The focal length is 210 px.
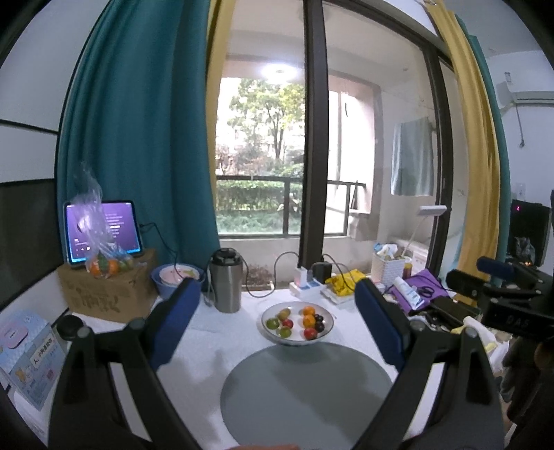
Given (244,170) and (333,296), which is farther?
(244,170)

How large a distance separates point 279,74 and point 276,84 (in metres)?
0.049

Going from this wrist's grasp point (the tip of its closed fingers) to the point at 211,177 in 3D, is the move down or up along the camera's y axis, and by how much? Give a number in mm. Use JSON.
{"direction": "up", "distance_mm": 159}

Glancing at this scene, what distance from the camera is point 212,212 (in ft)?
1.820

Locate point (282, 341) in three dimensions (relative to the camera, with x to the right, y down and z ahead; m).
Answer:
(0.016, 0.254, 0.407)

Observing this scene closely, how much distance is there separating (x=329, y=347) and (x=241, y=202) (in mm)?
561

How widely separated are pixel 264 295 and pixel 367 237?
0.568 meters

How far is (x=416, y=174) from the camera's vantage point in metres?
0.920

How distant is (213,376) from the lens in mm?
313

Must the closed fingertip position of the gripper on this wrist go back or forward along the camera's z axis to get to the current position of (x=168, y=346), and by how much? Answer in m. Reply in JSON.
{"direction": "back", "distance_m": 0.057}

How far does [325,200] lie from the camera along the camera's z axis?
0.729 meters

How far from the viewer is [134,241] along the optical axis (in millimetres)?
529

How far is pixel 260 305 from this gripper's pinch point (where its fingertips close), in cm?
51.2

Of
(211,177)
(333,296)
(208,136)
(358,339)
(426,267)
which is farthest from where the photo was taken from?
(426,267)

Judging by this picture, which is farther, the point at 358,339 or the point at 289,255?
the point at 289,255

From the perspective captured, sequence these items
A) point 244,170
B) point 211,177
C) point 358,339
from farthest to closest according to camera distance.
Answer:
point 244,170
point 211,177
point 358,339

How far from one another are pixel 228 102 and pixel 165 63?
28.2 cm

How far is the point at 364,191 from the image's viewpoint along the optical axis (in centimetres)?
85.6

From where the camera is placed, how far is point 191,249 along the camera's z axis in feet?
2.008

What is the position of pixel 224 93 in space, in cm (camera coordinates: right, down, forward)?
(-18.1, -46.9, 65.2)

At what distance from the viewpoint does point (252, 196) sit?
77.1cm

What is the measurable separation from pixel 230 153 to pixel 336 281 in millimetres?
562

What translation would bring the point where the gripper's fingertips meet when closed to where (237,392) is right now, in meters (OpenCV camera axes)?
(-0.066, 0.263, 0.152)

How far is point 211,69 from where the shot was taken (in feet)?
1.423

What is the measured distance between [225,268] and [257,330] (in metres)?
0.176

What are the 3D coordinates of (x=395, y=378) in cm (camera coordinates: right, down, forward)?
(23.9, 30.8, 28.6)
